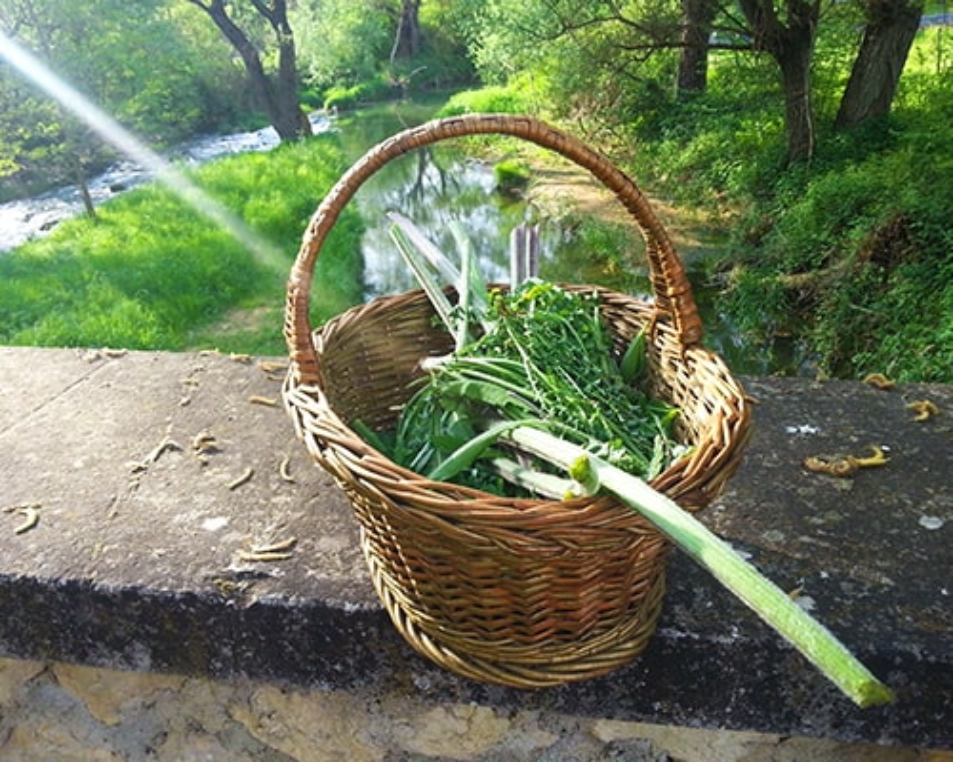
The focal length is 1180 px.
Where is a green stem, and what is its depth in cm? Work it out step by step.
Location: (715, 564)
Edges: (521, 427), (891, 698)
Apparent span = √((891 - 521)² + (698 - 427)²) = 459 px
Actual span ≈ 28.7 cm
Depth = focal length × actual span / apparent span = 1180 × 28.7 / 459 = 73.8 cm
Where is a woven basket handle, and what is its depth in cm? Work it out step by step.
Location: (475, 126)
Edges: (307, 233), (654, 214)
Apparent span = √((654 - 307)² + (233 - 214)²) = 348 px
Actual span ≈ 29.5 cm
Depth = focal length × actual span / apparent span = 1180 × 29.5 / 348 = 100.0 cm
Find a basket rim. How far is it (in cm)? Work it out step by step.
Location: (502, 501)
Edges: (296, 425), (746, 441)
Apparent span = √((746 - 296)² + (441 - 425)²) = 450 px
Actual span ≈ 31.5 cm
Depth = focal length × actual span / apparent span = 1180 × 31.5 / 450 = 82.6 cm
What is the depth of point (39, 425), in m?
1.30
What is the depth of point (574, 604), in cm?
84.8
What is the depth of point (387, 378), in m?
1.16
